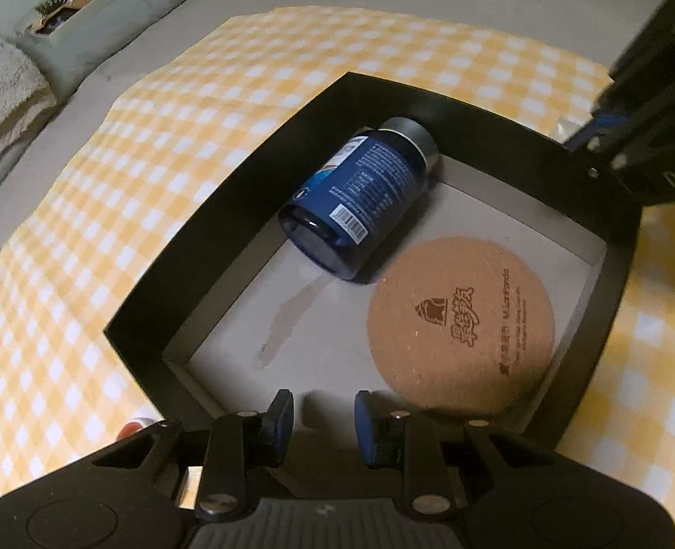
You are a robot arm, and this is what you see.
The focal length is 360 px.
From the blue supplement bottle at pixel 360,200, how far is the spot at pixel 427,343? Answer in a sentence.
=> The estimated distance from the spot at pixel 427,343 to the blue supplement bottle at pixel 360,200 is 7.5 cm.
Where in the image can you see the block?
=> I can't spot any block.
